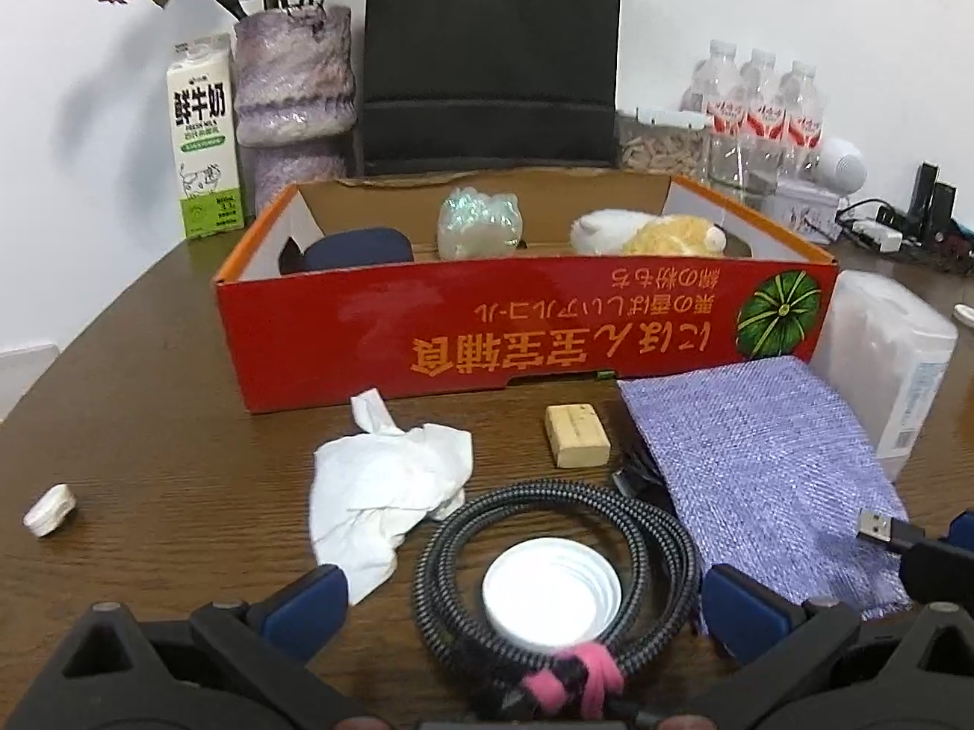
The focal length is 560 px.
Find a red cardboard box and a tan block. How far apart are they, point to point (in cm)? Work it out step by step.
Red cardboard box: pixel (532, 341), depth ≈ 26.4 cm
Tan block: pixel (578, 435), depth ≈ 23.2 cm
Offset in the image plane ≈ 4.8 cm
Depth offset = 26.4 - 23.2 = 3.2 cm
Total distance = √(offset in the image plane² + depth offset²) = √(4.8² + 3.2²) = 5.8 cm
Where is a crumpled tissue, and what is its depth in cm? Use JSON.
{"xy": [382, 484], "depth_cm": 19.0}
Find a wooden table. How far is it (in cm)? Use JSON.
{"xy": [158, 416], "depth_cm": 25.3}
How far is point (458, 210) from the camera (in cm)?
38.8
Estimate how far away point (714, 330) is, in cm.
28.3
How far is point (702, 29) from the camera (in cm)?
53.6
